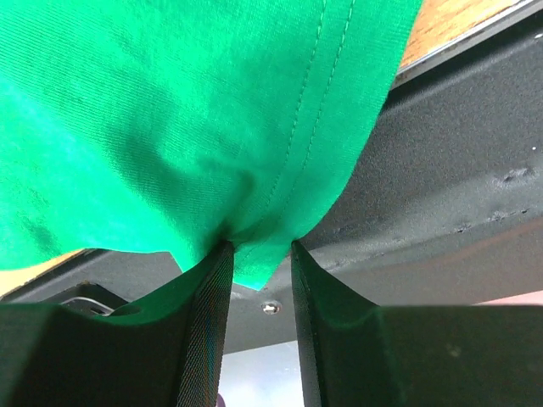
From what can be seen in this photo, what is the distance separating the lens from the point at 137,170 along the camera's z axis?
4.35 inches

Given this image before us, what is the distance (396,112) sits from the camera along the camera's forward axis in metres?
0.10

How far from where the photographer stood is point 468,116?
0.10 meters

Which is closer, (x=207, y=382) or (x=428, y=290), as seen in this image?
(x=207, y=382)

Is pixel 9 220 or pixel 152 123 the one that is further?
pixel 9 220

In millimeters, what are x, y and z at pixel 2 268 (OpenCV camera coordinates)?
(-128, 29, 155)

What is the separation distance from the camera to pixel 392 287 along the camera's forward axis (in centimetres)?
16.3

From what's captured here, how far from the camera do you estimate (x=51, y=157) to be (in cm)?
11.6

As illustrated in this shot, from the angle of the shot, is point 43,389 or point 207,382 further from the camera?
point 207,382

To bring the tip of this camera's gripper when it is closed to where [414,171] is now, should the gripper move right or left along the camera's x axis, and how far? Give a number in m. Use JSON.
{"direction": "right", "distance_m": 0.053}

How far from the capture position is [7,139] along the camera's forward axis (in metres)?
0.11

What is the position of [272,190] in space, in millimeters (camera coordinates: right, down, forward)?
(0, -6, 114)

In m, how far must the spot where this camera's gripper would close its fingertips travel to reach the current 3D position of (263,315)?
0.07

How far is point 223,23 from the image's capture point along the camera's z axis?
7.8cm

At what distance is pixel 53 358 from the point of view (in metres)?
0.04

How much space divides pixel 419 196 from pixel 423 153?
0.063 feet

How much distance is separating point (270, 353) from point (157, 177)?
176mm

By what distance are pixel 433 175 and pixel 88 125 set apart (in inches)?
4.37

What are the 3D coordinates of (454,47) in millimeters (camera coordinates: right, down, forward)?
(45, -40, 82)

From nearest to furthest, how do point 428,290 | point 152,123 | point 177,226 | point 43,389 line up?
point 43,389 < point 152,123 < point 177,226 < point 428,290

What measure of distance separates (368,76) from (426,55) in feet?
0.05

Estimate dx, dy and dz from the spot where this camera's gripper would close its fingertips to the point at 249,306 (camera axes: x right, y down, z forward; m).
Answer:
(-0.008, 0.038, 0.041)

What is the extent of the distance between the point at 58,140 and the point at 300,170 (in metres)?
0.08

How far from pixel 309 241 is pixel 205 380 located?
69 millimetres

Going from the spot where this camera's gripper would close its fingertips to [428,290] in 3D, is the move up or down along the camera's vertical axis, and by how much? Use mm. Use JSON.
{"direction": "down", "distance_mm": 22}

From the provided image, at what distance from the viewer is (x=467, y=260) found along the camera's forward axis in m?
0.14

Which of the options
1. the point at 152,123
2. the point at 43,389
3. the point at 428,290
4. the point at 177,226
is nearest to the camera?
the point at 43,389
